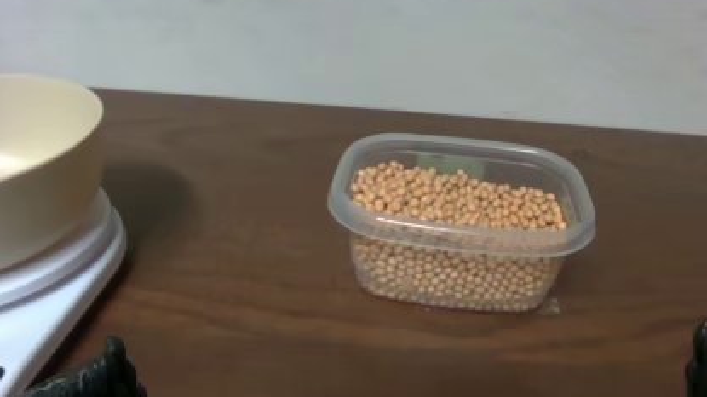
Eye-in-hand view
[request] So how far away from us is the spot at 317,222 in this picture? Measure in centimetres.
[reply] The spot at 317,222 sits about 43.1 centimetres away.
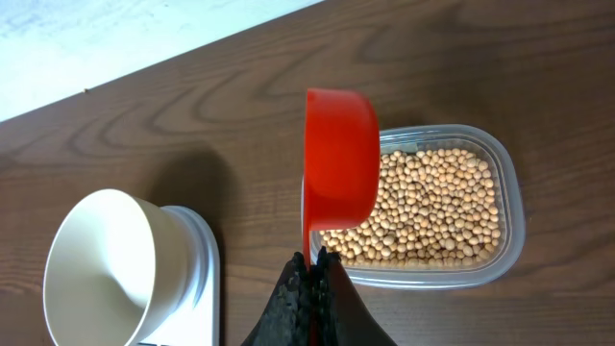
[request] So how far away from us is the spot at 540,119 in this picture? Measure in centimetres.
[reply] The spot at 540,119 sits about 27.4 centimetres away.
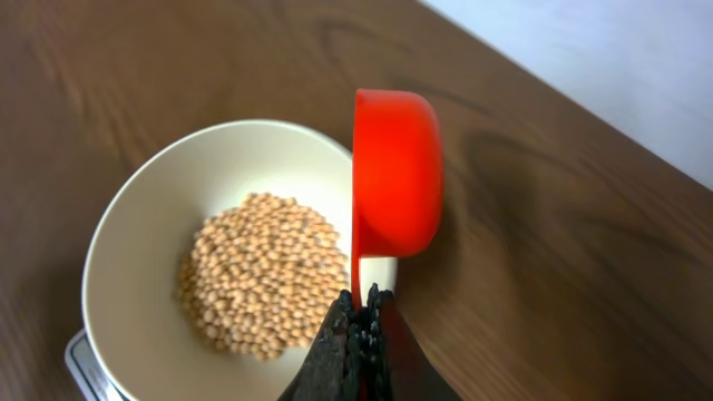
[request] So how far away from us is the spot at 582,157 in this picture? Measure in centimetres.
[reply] The spot at 582,157 sits about 32.4 centimetres away.
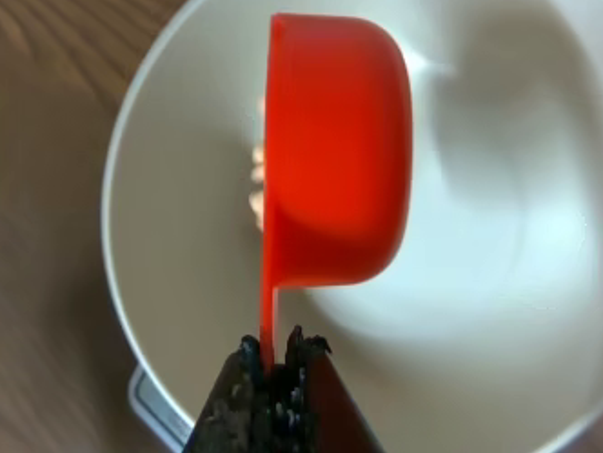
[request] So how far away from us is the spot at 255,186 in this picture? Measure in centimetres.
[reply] The spot at 255,186 sits about 24.6 centimetres away.
